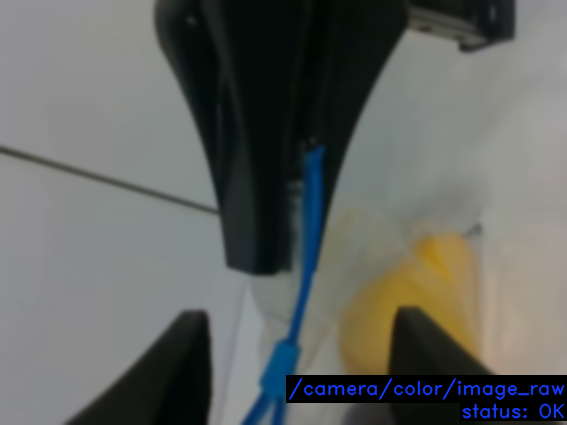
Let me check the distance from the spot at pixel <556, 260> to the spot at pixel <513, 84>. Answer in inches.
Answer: Approximately 4.4 inches.
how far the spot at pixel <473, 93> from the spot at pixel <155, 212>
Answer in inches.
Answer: Approximately 13.5 inches.
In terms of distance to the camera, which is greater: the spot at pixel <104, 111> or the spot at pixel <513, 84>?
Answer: The spot at pixel <104, 111>.
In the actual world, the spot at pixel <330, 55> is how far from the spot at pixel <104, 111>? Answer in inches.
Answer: Approximately 17.0 inches.
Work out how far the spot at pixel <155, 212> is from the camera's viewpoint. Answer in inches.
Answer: Approximately 22.0 inches.
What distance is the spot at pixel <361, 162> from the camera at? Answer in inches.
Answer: Approximately 17.4 inches.
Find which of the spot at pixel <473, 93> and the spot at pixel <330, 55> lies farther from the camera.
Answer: The spot at pixel <473, 93>.
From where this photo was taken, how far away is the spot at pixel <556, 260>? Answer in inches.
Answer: Approximately 9.7 inches.
